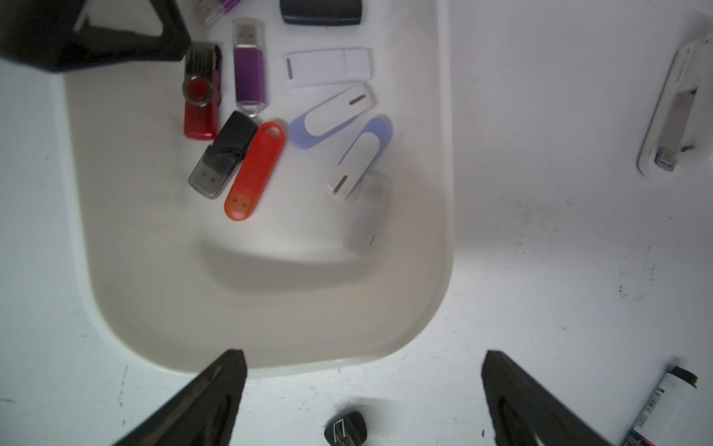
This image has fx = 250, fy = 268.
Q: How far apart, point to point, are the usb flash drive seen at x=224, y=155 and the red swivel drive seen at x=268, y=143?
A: approx 3.0 cm
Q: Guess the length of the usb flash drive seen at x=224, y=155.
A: Probably 5.6 cm.
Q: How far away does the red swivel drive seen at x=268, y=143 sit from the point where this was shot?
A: Its depth is about 16.4 cm.
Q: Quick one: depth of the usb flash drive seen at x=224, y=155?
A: 16.2 cm.
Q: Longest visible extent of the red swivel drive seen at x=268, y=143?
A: Maybe 6.5 cm.
